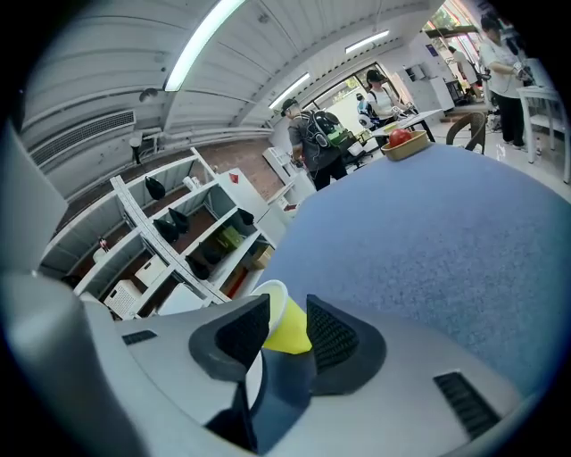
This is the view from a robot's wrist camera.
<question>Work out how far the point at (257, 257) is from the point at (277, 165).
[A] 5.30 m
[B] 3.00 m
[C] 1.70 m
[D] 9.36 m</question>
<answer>B</answer>
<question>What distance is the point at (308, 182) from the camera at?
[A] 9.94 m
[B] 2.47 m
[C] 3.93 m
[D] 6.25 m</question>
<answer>C</answer>
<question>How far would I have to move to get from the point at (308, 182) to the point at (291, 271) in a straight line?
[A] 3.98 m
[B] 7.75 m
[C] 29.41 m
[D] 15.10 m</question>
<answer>A</answer>
